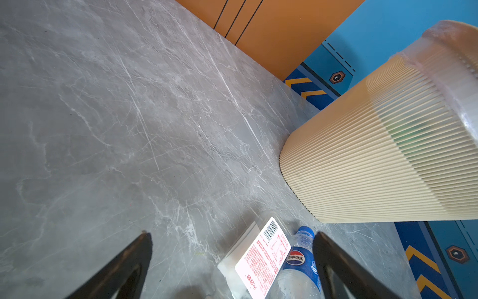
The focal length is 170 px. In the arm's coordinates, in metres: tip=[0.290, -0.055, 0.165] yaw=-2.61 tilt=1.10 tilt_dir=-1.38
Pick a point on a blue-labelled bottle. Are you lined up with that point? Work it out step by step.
Blue-labelled bottle: pixel (297, 260)
Going straight down, the gripper lands at: (163, 249)
Gap right in the image ≈ 0.177 m
Gap up in the image ≈ -0.014 m
Image right, in the arm's axes = (cos(yaw), sin(yaw)) = (cos(-2.61), sin(-2.61)) = (-0.862, -0.507)
Image up, in the arm's axes = (-sin(yaw), cos(yaw)) = (0.507, -0.862)
Move = gap right · image right + gap up · image up = 0.177 · (-0.862, -0.507) + (-0.014) · (0.507, -0.862) = (-0.160, -0.078) m
Target = tip + move = (0.290, -0.055) + (-0.160, -0.078) = (0.130, -0.133) m
Length of the move = √((-0.160)² + (-0.078)²) = 0.178 m
Lined up (within 0.02 m)? 0.178 ≥ 0.02, so no
